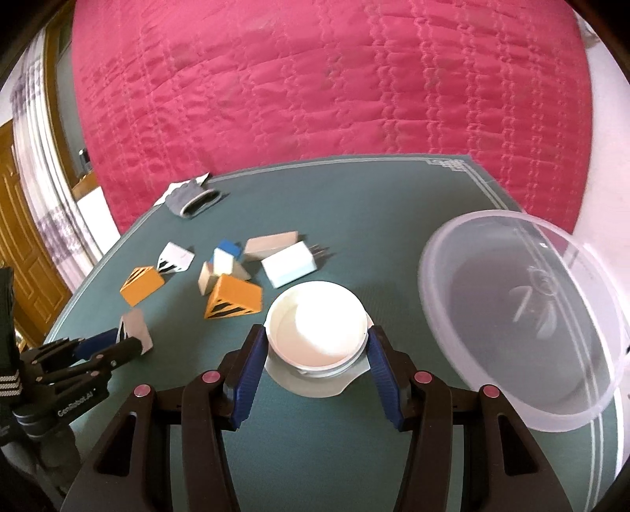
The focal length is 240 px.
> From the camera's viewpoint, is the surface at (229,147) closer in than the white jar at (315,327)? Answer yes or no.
no
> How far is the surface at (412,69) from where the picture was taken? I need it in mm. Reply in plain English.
348 millimeters.
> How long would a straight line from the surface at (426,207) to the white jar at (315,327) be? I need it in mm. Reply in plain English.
I get 255 millimeters.
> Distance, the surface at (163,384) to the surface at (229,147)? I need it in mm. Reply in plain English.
Roughly 545 millimeters in a straight line.
